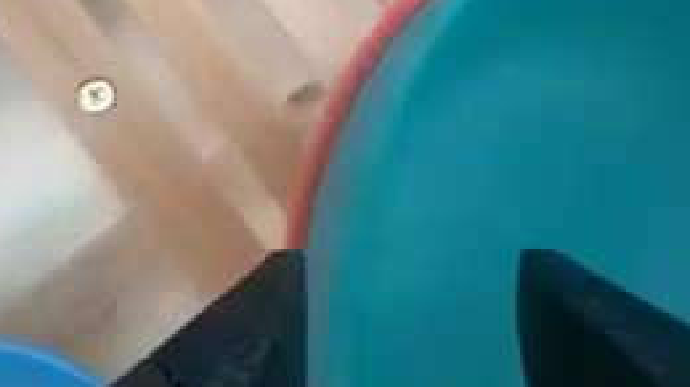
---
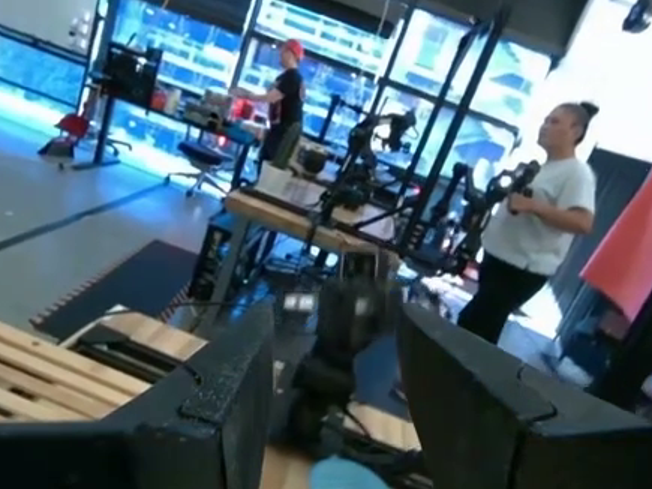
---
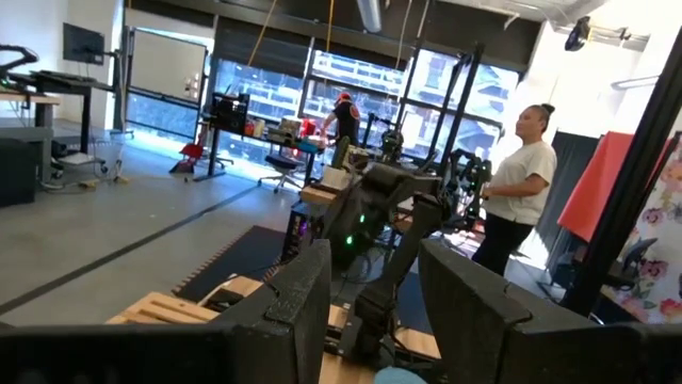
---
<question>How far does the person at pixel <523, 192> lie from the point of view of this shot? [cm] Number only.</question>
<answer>223.9</answer>
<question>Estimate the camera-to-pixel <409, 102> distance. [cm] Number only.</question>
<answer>478.2</answer>
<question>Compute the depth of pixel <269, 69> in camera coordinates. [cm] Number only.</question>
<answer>486.7</answer>
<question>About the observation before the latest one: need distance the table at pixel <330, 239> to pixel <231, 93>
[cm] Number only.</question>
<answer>308.8</answer>
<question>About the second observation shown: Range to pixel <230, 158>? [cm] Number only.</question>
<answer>465.2</answer>
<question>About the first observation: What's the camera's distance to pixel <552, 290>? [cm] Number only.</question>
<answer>9.3</answer>
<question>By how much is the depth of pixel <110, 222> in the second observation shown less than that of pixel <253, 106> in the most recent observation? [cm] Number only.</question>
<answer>153.6</answer>
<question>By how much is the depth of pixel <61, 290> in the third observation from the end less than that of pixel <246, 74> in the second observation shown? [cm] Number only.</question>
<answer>436.2</answer>
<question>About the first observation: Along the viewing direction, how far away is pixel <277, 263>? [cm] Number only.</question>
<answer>10.1</answer>
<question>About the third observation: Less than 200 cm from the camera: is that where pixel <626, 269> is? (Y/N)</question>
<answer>N</answer>
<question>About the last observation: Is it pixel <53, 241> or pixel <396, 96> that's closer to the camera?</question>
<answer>pixel <53, 241></answer>
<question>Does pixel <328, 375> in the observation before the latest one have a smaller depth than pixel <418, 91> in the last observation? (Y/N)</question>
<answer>Y</answer>
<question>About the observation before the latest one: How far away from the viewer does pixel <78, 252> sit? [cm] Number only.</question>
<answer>284.2</answer>
